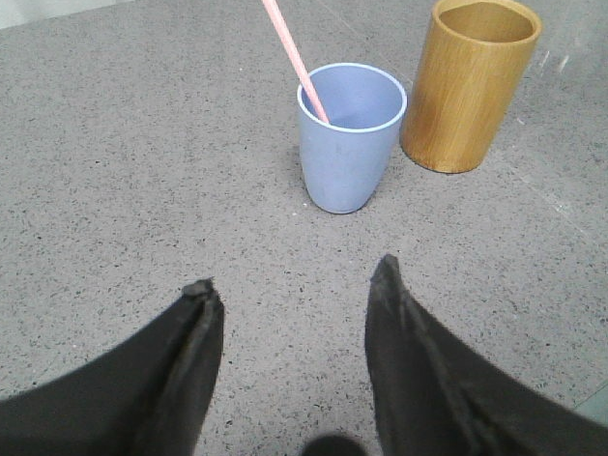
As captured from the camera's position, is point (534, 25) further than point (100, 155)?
No

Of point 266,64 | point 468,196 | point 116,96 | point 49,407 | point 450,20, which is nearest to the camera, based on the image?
point 49,407

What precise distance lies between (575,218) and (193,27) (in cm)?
47.0

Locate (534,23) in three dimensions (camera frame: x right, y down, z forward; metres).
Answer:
(0.173, -0.154, 0.354)

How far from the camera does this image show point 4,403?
0.06 m

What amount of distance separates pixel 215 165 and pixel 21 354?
21.0 centimetres

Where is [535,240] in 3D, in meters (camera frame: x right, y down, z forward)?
(0.190, 0.010, 0.392)

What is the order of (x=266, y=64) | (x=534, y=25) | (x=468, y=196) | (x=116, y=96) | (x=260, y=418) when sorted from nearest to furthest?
1. (x=260, y=418)
2. (x=534, y=25)
3. (x=468, y=196)
4. (x=116, y=96)
5. (x=266, y=64)

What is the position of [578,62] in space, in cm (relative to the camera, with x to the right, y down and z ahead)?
(32.1, -19.4, 55.2)

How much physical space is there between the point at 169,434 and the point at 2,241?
14.48 inches

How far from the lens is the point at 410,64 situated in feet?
1.78

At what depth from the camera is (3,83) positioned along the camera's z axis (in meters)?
0.50

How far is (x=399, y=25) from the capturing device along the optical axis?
0.59 metres

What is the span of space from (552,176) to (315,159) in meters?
0.24

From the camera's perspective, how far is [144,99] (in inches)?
19.28

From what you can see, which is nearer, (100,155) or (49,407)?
(49,407)

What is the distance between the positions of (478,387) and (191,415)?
0.178 ft

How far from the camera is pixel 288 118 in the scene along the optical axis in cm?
47.9

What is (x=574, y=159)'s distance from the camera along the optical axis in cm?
45.1

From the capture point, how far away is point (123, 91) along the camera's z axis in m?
0.50

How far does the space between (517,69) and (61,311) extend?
1.240 ft

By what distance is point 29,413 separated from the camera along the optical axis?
0.06m

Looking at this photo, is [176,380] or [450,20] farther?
[450,20]
